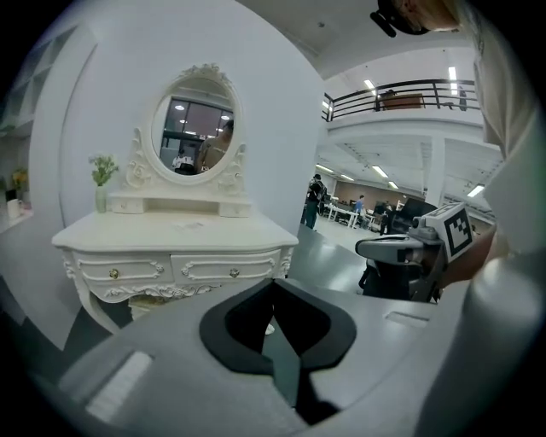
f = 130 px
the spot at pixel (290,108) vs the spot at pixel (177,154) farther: The spot at pixel (290,108).
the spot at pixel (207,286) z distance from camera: 42.4cm.
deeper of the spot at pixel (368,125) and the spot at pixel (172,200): The spot at pixel (368,125).
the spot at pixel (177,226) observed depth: 45.3cm.
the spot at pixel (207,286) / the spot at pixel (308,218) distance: 398.3cm.
